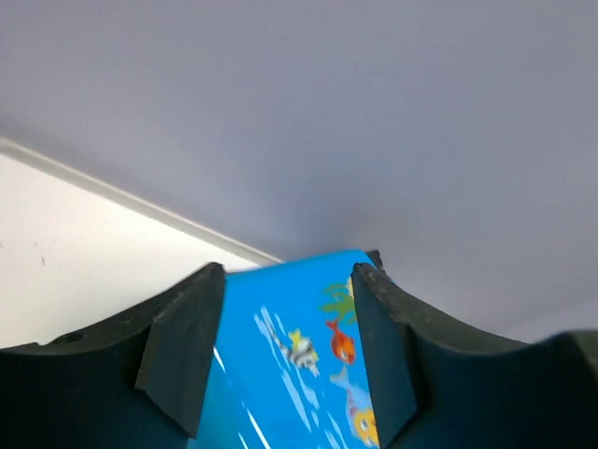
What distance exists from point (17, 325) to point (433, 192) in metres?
0.584

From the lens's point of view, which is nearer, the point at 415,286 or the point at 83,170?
the point at 83,170

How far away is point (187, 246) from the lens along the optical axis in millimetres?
603

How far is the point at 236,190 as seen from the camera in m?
0.597

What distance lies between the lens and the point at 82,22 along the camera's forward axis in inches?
16.00

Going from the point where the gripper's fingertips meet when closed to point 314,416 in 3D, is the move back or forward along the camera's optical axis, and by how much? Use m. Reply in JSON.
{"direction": "forward", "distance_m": 0.175}

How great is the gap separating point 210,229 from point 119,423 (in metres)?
0.612

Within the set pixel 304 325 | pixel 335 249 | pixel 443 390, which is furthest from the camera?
pixel 335 249

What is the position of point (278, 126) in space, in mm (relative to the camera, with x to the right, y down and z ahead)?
(-31, -141, 502)

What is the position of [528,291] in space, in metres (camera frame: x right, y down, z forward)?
(0.489, 0.133, 0.781)

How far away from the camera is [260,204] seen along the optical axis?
621 mm

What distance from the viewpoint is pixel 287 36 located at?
40.9cm

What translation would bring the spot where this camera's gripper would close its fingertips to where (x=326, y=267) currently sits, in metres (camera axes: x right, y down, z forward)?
(0.036, 0.028, 0.291)

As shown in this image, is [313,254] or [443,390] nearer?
[443,390]

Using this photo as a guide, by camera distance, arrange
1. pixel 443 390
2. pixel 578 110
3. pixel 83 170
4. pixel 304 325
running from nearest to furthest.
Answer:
pixel 443 390 < pixel 304 325 < pixel 578 110 < pixel 83 170

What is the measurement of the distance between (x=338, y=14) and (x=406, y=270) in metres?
0.506

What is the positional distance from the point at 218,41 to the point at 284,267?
0.269m

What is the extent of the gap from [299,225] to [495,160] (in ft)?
1.077

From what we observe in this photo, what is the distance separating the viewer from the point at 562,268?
2.342 feet

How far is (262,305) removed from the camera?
35.3cm

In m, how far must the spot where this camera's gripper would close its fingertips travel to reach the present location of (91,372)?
0.093

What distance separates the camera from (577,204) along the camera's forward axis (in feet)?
1.916

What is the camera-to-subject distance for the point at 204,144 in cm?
53.0

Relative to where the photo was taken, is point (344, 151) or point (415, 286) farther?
point (415, 286)

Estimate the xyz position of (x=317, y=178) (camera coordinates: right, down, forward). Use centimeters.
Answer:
(2.4, -8.0, 57.1)

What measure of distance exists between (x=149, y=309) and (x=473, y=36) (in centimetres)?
44.9

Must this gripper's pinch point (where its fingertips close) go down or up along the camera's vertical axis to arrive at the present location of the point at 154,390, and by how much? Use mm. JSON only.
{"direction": "down", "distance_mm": 22}
